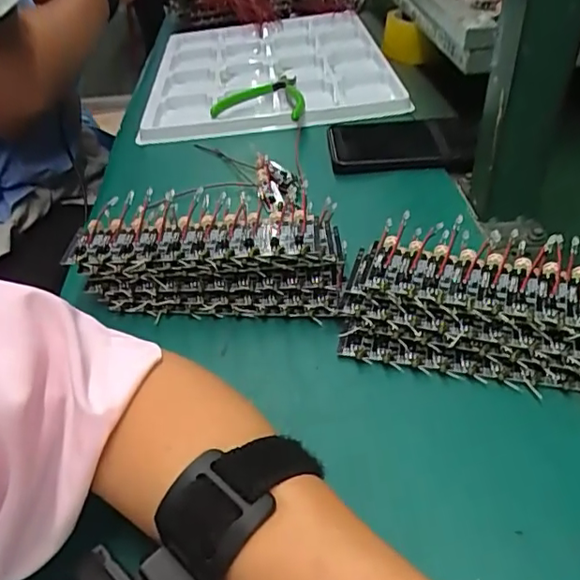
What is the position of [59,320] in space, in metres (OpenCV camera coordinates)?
(-0.091, 0.012, 0.221)

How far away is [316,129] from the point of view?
58.8cm

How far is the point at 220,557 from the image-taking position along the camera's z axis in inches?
7.00

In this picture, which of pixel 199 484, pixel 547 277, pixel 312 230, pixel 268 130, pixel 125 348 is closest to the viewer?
pixel 199 484

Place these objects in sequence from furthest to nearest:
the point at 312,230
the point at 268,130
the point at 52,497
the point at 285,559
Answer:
the point at 268,130 > the point at 312,230 > the point at 52,497 > the point at 285,559

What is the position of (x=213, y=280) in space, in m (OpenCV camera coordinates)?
(-0.049, -0.006, 0.360)

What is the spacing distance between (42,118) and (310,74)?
1.053ft

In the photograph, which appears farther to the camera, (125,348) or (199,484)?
(125,348)

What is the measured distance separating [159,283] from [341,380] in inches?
5.21

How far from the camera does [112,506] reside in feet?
0.750

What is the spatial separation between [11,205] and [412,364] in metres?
0.505

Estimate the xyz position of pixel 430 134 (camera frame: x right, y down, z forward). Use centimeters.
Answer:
(14.1, -15.6, 56.7)

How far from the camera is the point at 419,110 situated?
0.586m

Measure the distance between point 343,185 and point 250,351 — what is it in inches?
8.82

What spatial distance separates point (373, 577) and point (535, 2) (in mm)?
324

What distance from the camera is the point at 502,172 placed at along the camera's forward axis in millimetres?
411

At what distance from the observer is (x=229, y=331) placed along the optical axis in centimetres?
36.4

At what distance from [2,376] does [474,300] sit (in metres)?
0.243

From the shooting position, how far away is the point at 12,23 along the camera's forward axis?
507 mm

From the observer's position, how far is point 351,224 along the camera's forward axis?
561 millimetres

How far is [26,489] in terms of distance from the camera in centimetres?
20.3

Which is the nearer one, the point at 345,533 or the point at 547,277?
the point at 345,533

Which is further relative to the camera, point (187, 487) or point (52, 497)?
point (52, 497)
